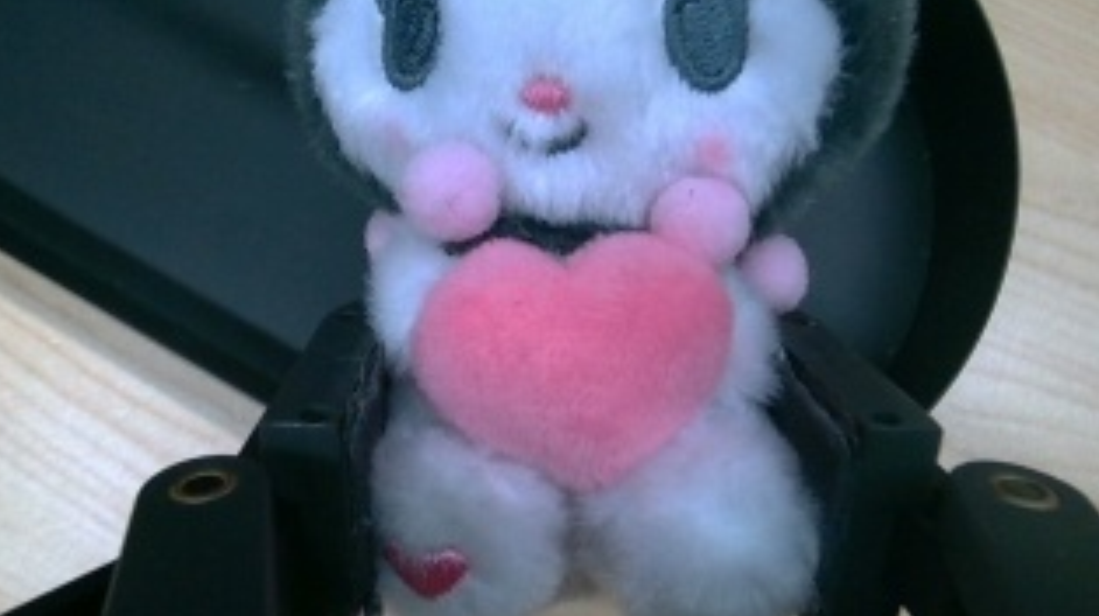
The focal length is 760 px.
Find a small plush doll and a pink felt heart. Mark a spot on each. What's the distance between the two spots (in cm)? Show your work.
Small plush doll: at (593, 78), depth ≈ 6.9 cm
Pink felt heart: at (572, 348), depth ≈ 6.3 cm
Offset across the image ≈ 2.4 cm
Depth offset = 6.9 - 6.3 = 0.6 cm
Total distance = √(offset across the image² + depth offset²) = √(2.4² + 0.6²) = 2.5 cm
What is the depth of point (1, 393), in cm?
17.7
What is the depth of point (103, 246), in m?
0.178
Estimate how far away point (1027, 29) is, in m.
0.180
